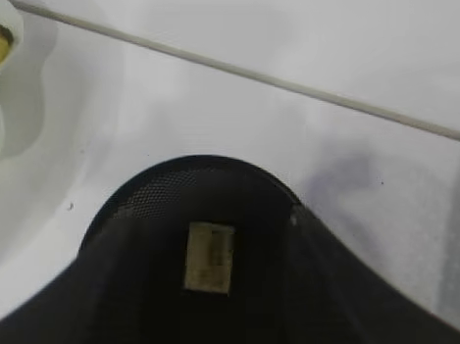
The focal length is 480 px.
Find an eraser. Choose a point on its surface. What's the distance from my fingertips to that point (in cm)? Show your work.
Where the fingertips would meet: pixel (208, 222), depth ≈ 12.1 cm
Eraser: pixel (209, 256), depth ≈ 23.6 cm
Ahead = object depth − fingertip depth = 23.6 − 12.1 = 11.5 cm
Right of the fingertips ≈ -0.1 cm
Down from the fingertips ≈ 4.1 cm
Total distance = √(ahead² + right² + down²) = √(11.5² + (-0.1)² + 4.1²) = 12.2 cm
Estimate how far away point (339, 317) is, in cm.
7.4
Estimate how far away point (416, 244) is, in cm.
24.9
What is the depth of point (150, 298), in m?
0.241
